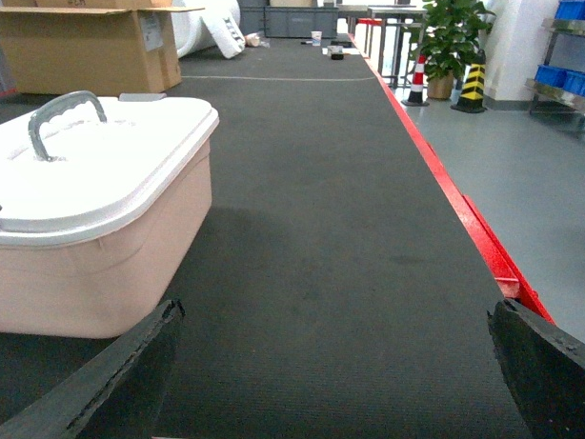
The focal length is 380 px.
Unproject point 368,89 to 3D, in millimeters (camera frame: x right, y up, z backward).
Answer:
(266, 460, -1339)

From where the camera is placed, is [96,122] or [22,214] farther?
[96,122]

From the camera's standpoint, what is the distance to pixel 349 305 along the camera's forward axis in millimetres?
406

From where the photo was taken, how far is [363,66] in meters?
1.78

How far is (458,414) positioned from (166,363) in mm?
297

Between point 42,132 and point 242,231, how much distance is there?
0.26 m

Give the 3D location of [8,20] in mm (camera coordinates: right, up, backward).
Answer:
(-837, 588, -1144)

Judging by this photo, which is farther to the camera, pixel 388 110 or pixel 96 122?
pixel 388 110

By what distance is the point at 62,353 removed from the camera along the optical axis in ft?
1.17

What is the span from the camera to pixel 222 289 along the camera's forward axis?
0.43m

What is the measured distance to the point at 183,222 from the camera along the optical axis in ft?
1.45

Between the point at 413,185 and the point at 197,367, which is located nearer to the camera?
the point at 197,367

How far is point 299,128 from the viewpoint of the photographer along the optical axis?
95.2 cm

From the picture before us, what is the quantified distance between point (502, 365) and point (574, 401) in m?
0.03

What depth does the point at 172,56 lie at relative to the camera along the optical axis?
1.35m

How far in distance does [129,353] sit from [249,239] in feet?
1.44

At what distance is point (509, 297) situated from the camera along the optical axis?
423mm
